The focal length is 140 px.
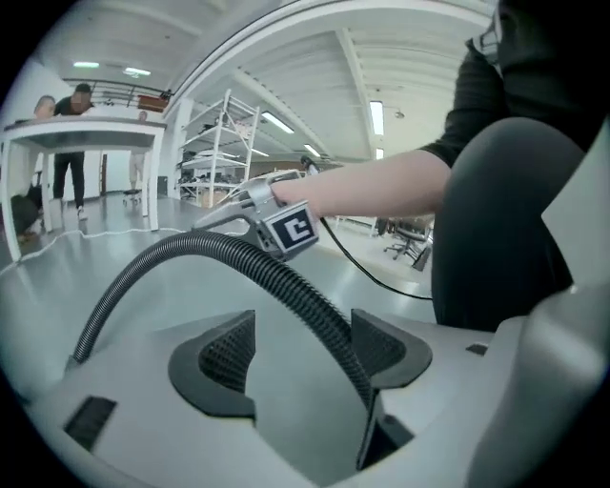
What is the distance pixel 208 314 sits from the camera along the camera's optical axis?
1.152 feet

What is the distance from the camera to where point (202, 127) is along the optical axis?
5.300 ft

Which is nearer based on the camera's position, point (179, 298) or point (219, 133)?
point (179, 298)

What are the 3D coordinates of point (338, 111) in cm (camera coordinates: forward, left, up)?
(275.6, -81.6, 317.5)

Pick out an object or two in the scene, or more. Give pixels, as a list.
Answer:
- white table [86,133]
- hose [286,286]

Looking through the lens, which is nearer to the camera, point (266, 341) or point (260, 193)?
point (260, 193)

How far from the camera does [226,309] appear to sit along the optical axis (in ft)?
1.274

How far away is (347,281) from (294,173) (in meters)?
0.616

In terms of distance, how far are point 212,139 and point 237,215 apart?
2733mm

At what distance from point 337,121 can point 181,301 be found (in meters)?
4.728

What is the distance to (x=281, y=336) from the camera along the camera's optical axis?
13.68 inches

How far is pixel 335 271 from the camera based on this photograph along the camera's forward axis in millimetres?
784

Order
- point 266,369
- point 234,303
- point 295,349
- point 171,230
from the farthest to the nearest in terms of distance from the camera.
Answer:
point 171,230, point 234,303, point 295,349, point 266,369

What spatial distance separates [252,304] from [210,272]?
26.3cm

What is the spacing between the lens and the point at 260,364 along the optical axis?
261 mm

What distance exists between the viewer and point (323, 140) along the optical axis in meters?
4.790

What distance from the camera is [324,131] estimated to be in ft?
13.093

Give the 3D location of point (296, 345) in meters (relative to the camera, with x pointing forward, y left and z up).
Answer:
(0.331, 0.022, -0.277)
